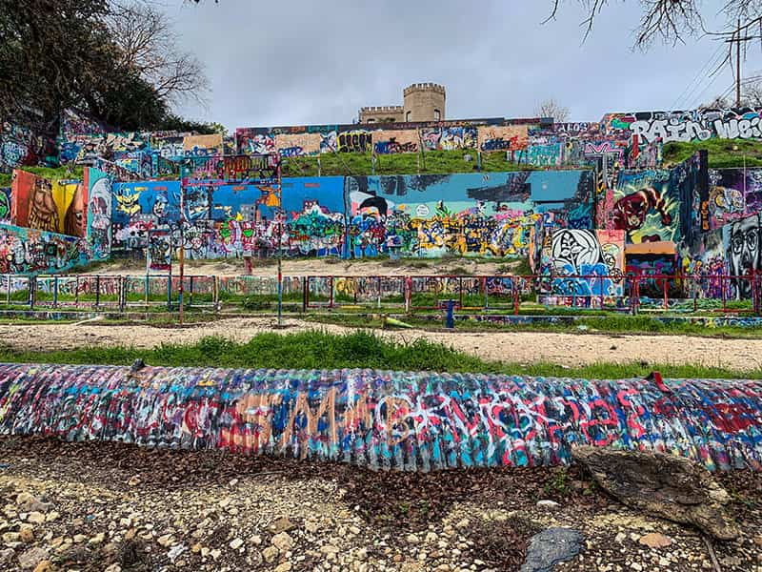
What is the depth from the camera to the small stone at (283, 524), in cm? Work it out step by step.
Opposite edges: (268, 527), (295, 523)
Real size parallel to the image plane ≈ 13.6 cm
Size in pixels = sqrt((295 - 268)^2 + (527 - 523)^2) = 27 px
Focal length ≈ 500 px
Depth = focal length * real size / size in pixels = 500 * 13.6 / 27 = 251.9 cm
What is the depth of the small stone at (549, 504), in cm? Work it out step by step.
Opposite edges: (536, 502), (560, 505)
Real size parallel to the image plane ≈ 12.8 cm
Size in pixels = sqrt((560 - 536)^2 + (505 - 502)^2) = 24 px
Depth = focal length * real size / size in pixels = 500 * 12.8 / 24 = 266.7 cm
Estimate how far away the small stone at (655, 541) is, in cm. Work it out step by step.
Opposite edges: (639, 540), (671, 540)
Real size parallel to the image plane ≈ 15.1 cm
Size in pixels = 671 - 639 = 32 px
Depth = focal length * real size / size in pixels = 500 * 15.1 / 32 = 235.9 cm
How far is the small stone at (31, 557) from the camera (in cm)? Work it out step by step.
Opposite edges: (19, 565), (48, 549)
Real size parallel to the image plane ≈ 15.0 cm
Size in pixels = sqrt((48 - 19)^2 + (565 - 549)^2) = 33 px
Depth = focal length * real size / size in pixels = 500 * 15.0 / 33 = 227.3 cm
